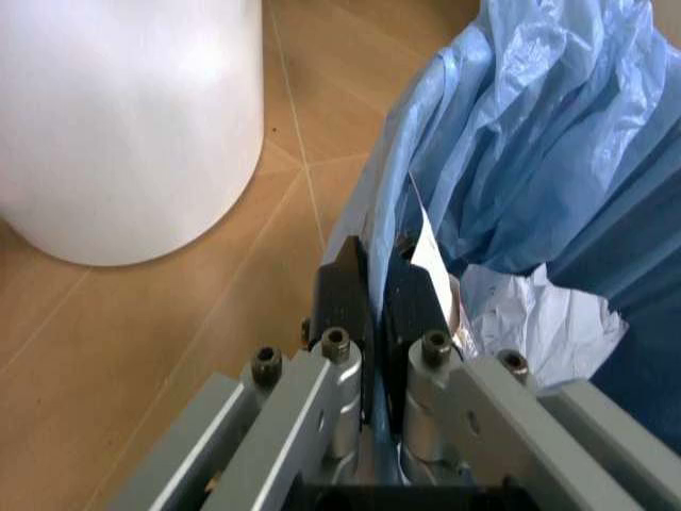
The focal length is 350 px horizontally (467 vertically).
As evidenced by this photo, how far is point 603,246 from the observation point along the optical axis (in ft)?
0.679

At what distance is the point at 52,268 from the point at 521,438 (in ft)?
1.507

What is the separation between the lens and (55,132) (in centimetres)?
25.1

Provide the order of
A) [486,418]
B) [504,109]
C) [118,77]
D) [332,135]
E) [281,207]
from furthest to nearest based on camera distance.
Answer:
[332,135] → [281,207] → [118,77] → [504,109] → [486,418]

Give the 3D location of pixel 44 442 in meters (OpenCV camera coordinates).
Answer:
(-0.263, 0.126, 0.307)

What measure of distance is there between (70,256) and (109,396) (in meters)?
0.124

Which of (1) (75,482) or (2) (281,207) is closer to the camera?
(1) (75,482)

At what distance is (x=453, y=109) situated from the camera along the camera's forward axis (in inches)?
6.21

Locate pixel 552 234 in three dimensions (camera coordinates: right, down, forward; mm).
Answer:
(131, -10, 208)

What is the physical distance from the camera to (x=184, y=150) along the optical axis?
32.1 cm

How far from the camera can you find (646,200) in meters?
0.187

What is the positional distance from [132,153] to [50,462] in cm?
21.7

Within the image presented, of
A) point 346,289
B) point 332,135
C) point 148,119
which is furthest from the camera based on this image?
point 332,135

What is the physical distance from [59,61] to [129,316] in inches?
8.17

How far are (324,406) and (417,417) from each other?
0.089 ft

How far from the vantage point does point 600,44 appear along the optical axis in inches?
6.16

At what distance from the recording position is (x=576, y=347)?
0.704 feet

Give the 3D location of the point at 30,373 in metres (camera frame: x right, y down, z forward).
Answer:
(-0.293, 0.084, 0.327)

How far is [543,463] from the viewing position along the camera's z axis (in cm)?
6.1

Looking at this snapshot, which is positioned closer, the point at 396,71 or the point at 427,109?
the point at 427,109

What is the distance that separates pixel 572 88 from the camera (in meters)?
0.166

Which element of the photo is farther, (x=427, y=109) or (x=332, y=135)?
(x=332, y=135)

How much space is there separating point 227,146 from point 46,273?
0.219 metres
